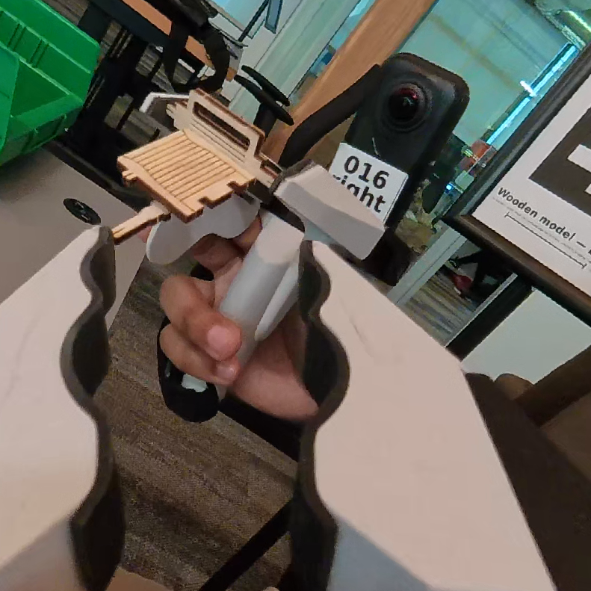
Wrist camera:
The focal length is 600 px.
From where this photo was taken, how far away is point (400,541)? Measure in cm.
7.0 cm.
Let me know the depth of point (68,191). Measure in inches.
19.5 in.
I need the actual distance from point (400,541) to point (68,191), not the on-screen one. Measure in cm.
49.0 cm.
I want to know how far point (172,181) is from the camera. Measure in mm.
154 mm.
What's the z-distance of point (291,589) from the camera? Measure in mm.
417 mm.
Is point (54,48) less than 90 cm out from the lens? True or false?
True.
